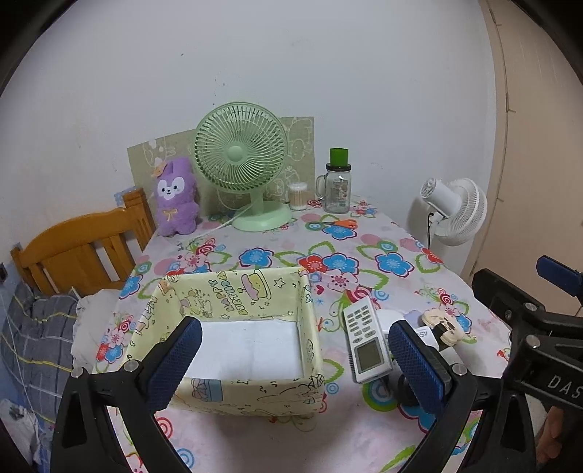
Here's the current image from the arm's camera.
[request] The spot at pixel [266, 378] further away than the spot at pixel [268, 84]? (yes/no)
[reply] No.
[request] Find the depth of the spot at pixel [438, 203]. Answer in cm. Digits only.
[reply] 70.0
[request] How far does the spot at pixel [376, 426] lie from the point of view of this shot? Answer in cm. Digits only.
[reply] 16.8
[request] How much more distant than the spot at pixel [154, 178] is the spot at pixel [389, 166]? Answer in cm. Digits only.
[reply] 17.3
